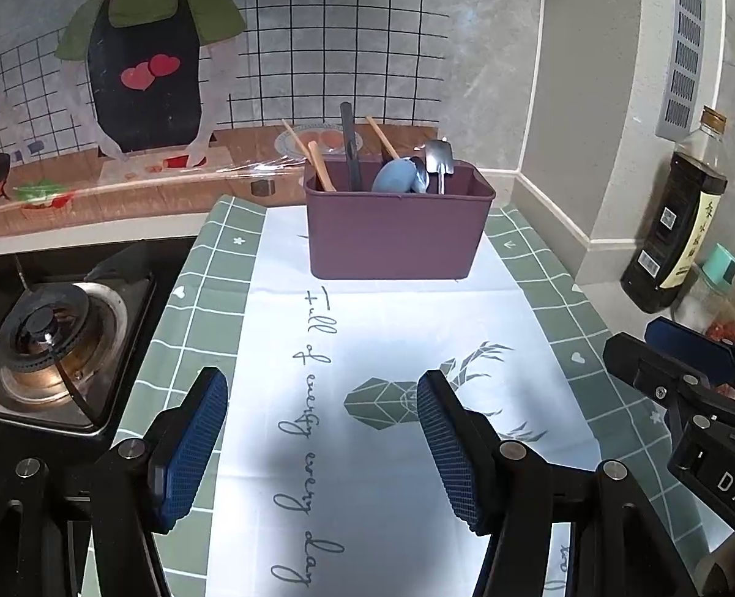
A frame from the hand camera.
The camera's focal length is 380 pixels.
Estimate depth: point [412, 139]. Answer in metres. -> About 0.491m.
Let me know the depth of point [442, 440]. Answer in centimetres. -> About 9.7cm.
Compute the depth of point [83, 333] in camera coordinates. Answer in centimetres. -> About 26.8cm.
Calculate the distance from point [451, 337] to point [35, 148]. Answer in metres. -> About 0.636m.
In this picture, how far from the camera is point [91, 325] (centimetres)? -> About 28.2cm.
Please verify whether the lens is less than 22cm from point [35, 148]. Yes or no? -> No.
